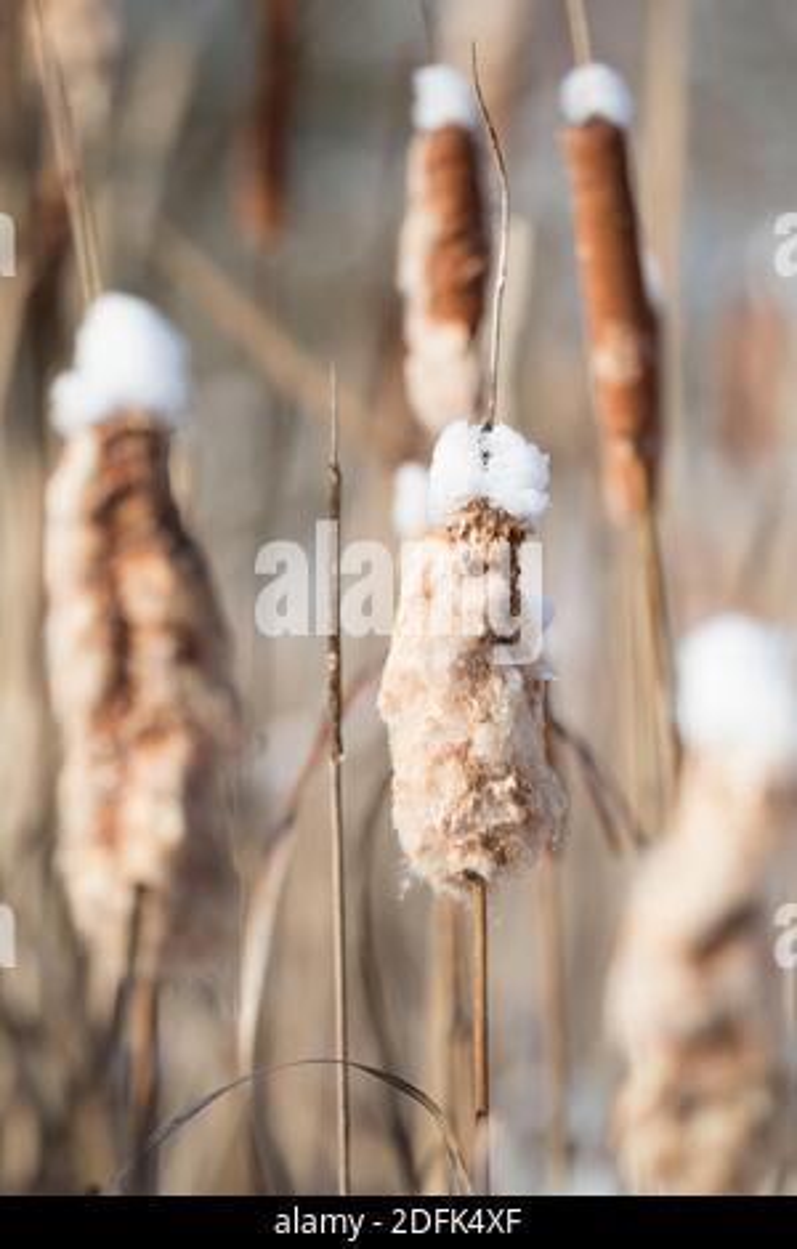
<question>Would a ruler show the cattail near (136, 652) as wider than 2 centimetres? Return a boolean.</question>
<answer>True</answer>
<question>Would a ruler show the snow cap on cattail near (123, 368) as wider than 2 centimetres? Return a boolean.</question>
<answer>True</answer>
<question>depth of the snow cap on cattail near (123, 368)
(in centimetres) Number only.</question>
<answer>78.3</answer>
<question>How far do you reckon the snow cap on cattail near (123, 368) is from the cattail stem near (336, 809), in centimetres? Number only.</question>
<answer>15.4</answer>
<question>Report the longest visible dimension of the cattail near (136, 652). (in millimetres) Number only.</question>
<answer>185</answer>
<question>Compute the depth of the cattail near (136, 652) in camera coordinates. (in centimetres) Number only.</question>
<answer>77.4</answer>
